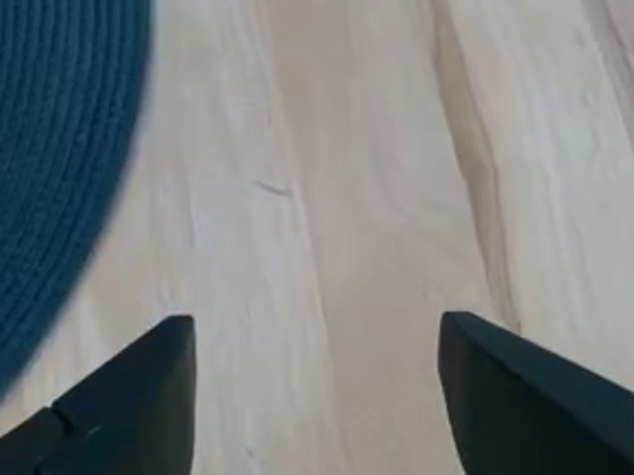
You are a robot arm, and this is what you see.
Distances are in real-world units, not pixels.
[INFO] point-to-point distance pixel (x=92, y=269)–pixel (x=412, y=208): 96 millimetres
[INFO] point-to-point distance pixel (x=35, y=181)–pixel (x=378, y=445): 130 millimetres
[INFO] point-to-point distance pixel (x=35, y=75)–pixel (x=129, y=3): 39 millimetres
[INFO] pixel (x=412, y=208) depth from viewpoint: 203 millimetres
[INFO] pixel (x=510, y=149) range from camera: 204 millimetres
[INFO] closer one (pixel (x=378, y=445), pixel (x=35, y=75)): pixel (x=378, y=445)
